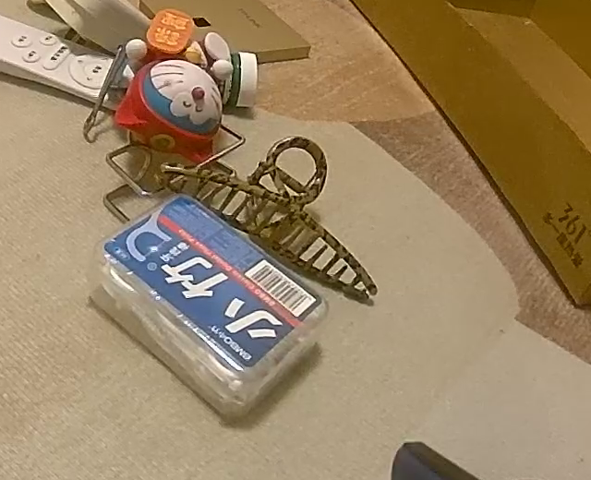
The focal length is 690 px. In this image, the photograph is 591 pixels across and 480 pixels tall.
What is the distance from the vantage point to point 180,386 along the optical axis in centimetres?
25.8

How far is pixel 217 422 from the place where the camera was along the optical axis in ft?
0.825

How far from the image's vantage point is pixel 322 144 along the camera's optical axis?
0.392 meters

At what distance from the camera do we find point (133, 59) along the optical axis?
0.313m

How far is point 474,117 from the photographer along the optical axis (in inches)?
16.52

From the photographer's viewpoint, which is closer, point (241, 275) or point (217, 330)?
point (217, 330)

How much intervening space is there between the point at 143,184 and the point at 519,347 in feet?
0.650

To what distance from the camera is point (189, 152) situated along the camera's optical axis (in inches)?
12.29

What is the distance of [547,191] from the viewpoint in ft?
1.203

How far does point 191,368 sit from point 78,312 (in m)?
0.055

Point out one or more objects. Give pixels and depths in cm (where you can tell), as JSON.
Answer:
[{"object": "white remote", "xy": [24, 54], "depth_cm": 35.6}, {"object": "small green-capped bottle", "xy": [243, 77]}, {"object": "flat tan card", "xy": [227, 21]}, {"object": "blue label", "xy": [209, 307], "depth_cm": 24.9}]

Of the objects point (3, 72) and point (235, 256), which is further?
point (3, 72)

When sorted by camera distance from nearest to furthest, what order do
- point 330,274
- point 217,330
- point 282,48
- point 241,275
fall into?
point 217,330 < point 241,275 < point 330,274 < point 282,48

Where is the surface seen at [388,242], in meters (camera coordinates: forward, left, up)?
(0.348, -0.047, -0.001)

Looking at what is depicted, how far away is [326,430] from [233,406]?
0.040 m

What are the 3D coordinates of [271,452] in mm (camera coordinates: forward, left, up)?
(249, 8, -79)

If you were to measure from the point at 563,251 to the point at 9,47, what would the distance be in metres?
0.328

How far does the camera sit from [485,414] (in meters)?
0.288
